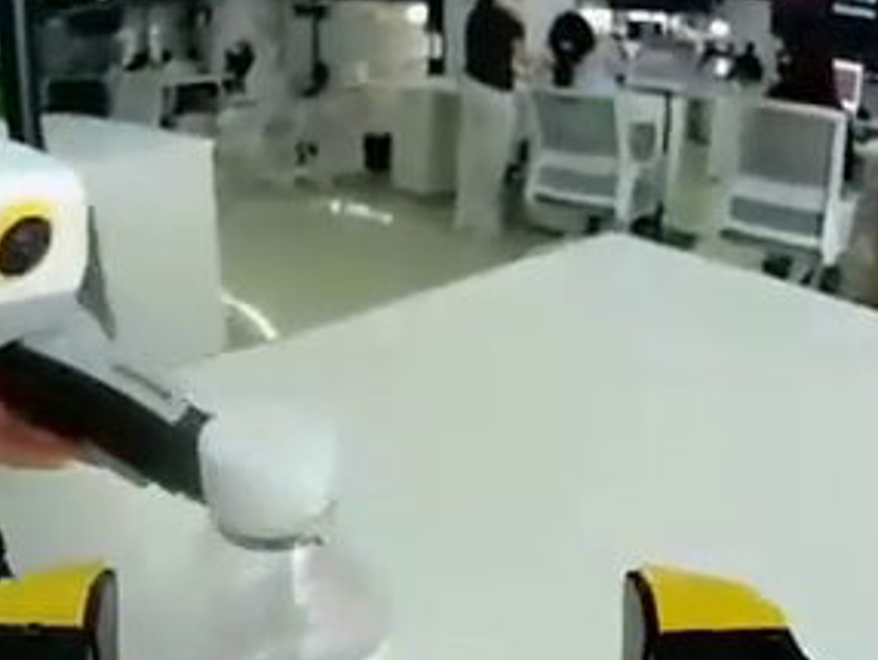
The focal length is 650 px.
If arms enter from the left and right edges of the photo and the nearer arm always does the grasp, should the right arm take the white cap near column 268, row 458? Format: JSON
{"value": "no"}
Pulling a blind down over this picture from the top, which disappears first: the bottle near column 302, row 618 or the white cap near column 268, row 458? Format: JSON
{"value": "the white cap"}
